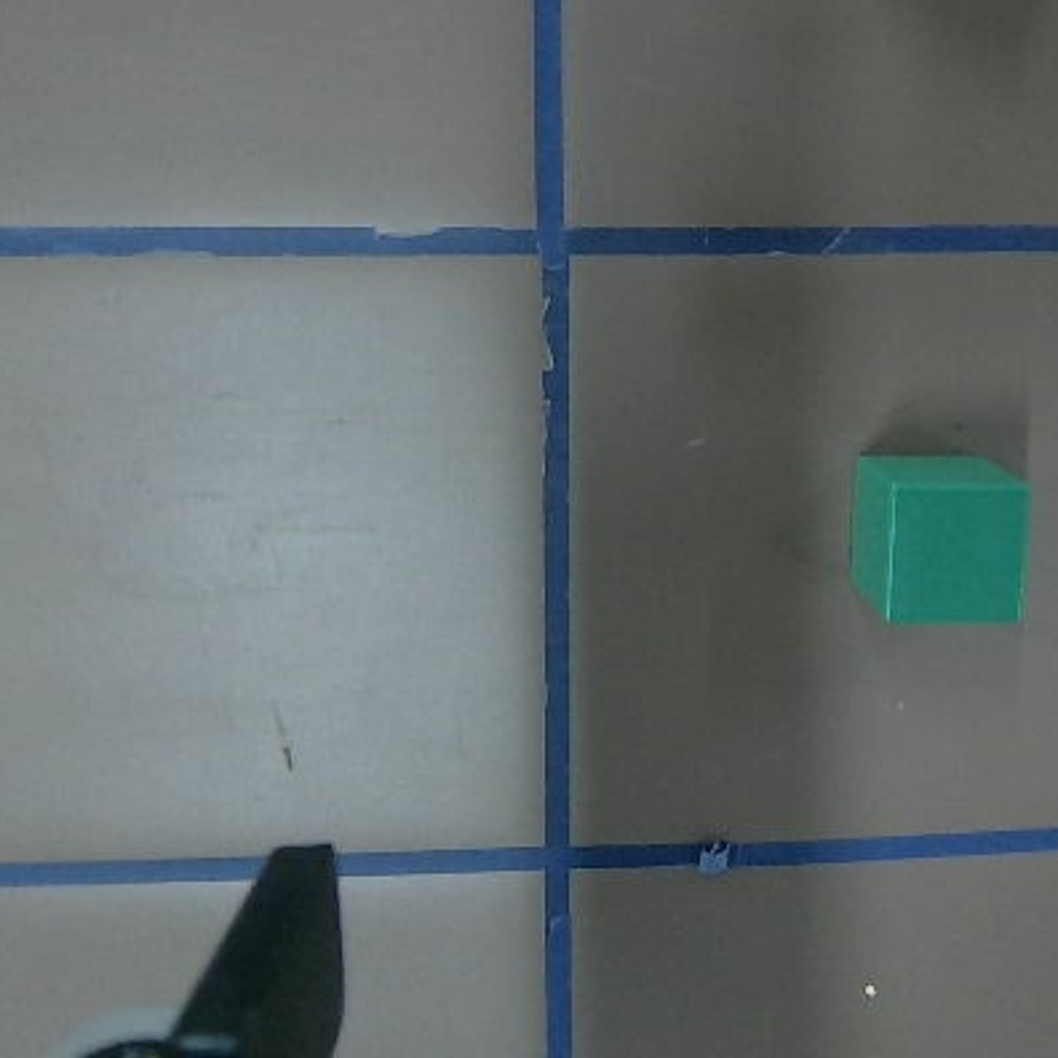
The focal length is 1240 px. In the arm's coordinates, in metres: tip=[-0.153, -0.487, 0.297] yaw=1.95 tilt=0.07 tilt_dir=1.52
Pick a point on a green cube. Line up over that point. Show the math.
Green cube: at (939, 522)
Spot straight below the gripper: (596, 462)
Offset right in the image ≈ 0.112 m
Offset up in the image ≈ -0.016 m
Image right, in the arm's axes = (cos(yaw), sin(yaw)) = (cos(1.95), sin(1.95)) = (-0.370, 0.929)
Image up, in the arm's axes = (-sin(yaw), cos(yaw)) = (-0.929, -0.370)
Move = offset right × image right + offset up × image up = 0.112 × (-0.370, 0.929) + (-0.016) × (-0.929, -0.370) = (-0.027, 0.110) m
Goal = tip + move = (-0.153, -0.487) + (-0.027, 0.110) = (-0.180, -0.377) m
Distance to move = √((-0.027)² + 0.110²) = 0.113 m
Lined up already (within 0.02 m)? 0.113 ≥ 0.02, so no
